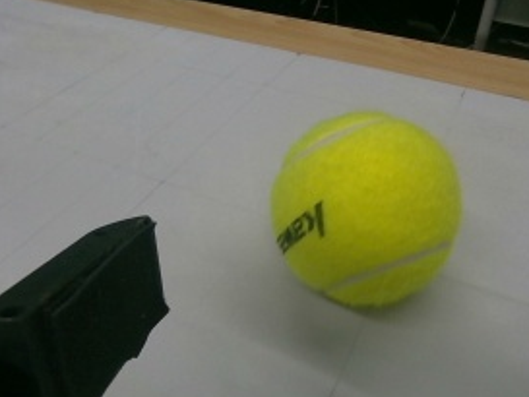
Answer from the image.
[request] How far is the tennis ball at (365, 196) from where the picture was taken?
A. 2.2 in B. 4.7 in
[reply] B.
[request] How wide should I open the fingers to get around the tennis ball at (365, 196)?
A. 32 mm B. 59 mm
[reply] B.
